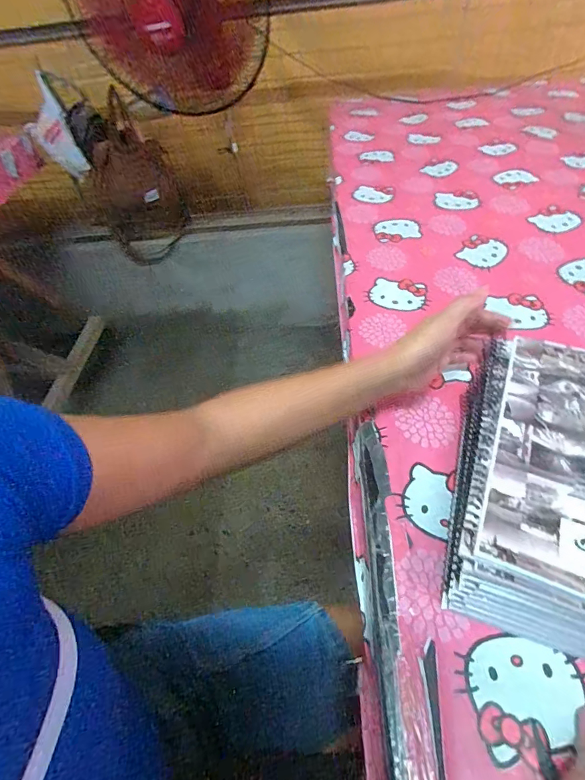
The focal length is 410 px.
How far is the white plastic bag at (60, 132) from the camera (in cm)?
129.6
